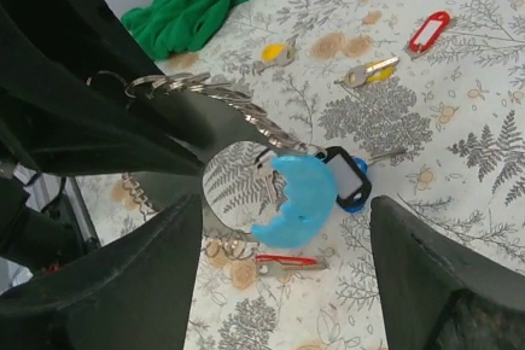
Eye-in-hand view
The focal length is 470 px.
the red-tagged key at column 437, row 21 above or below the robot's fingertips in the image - above
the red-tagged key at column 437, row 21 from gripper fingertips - 14 in
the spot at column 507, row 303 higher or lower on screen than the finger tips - lower
